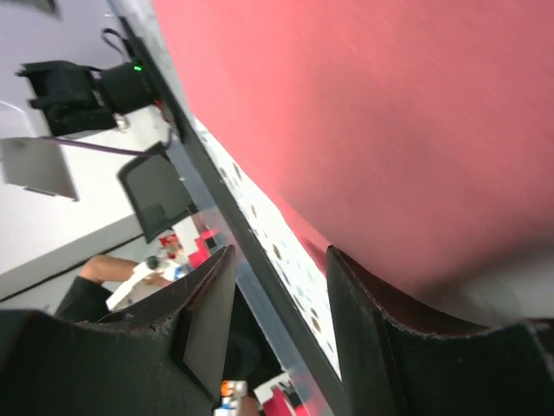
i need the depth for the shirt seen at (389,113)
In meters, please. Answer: I'd say 0.086 m.
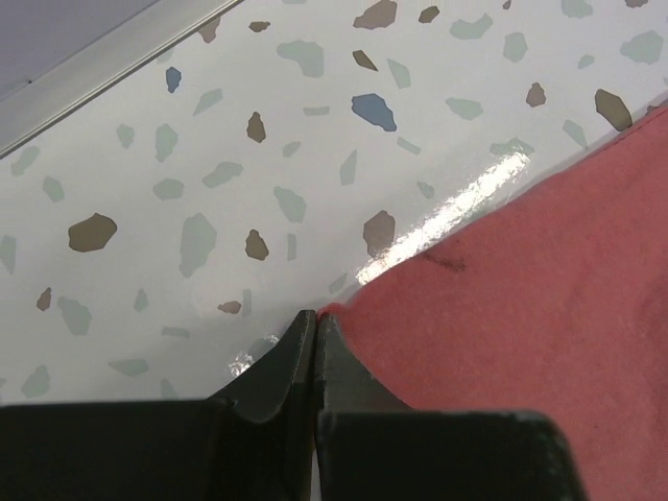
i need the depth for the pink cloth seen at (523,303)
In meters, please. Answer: I'd say 0.156 m.
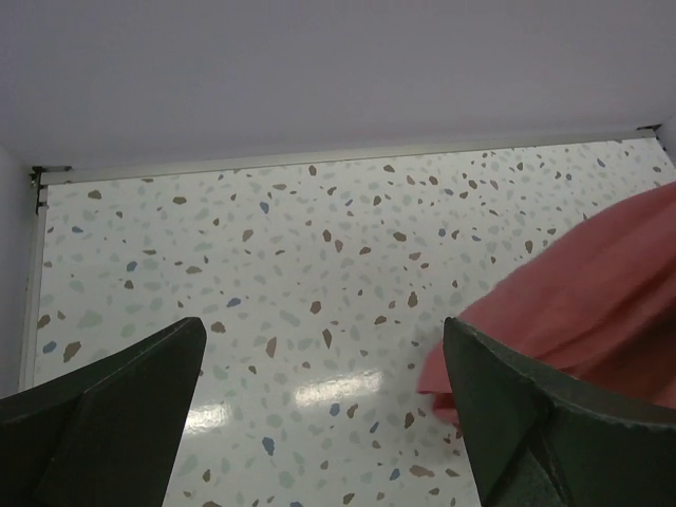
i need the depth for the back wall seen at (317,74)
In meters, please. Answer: I'd say 0.544 m.
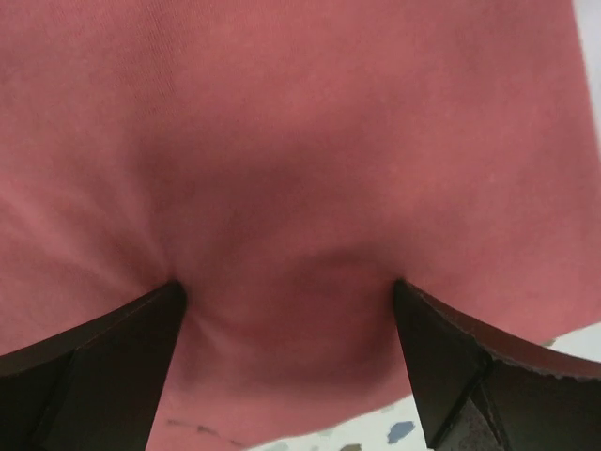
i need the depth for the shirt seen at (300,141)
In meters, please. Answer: I'd say 0.124 m.
